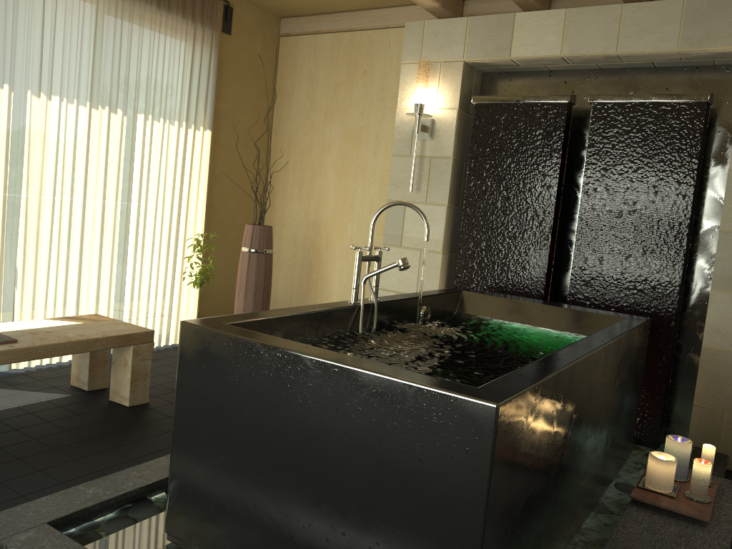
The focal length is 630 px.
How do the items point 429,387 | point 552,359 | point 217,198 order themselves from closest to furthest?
point 429,387 → point 552,359 → point 217,198

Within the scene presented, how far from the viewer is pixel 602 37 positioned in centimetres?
358

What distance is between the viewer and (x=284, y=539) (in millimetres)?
1795

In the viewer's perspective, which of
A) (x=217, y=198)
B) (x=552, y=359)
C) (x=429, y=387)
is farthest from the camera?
(x=217, y=198)

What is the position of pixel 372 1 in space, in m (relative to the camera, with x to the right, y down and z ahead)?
(0.05, -1.92, 4.60)

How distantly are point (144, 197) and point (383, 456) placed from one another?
10.7ft

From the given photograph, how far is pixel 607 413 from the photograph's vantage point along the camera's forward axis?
101 inches

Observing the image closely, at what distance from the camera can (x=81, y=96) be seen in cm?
384

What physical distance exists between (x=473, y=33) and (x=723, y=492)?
289 centimetres

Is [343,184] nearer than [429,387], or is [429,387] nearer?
[429,387]

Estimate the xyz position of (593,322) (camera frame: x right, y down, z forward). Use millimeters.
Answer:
(1149, 289, 3200)

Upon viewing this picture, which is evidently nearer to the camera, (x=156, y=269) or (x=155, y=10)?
(x=155, y=10)

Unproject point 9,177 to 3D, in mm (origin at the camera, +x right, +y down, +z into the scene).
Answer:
(-1999, -489, 3556)

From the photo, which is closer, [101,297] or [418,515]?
[418,515]

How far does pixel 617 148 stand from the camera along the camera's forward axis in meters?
3.56

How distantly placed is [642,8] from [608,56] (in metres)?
0.28

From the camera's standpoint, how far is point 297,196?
5.21 m

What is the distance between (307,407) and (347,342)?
0.75m

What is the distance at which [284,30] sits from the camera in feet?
17.2

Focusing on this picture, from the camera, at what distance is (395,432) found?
1.59m

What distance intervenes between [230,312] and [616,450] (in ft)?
10.8

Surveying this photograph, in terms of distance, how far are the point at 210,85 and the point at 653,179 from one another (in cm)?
309

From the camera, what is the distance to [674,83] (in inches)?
144
